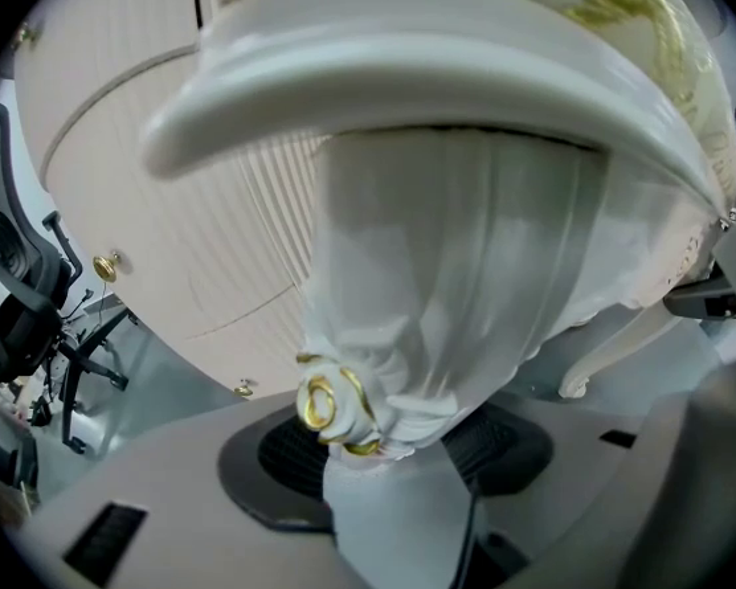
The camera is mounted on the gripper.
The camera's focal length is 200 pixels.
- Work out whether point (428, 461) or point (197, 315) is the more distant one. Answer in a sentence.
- Out of point (428, 461) and point (197, 315), the one further from the camera is point (428, 461).
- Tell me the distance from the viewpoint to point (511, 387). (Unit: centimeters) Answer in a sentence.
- Point (511, 387) lies at roughly 29.2 cm from the camera.
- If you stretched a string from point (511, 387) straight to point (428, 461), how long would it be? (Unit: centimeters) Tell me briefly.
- Straight-line distance, point (511, 387) to point (428, 461): 19.5 cm.
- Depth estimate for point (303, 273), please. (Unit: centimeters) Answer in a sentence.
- Point (303, 273) appears at a camera distance of 19.2 cm.
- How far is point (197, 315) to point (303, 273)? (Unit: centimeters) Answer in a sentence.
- The direct distance between point (197, 315) and point (303, 273) works out to 10.8 cm.
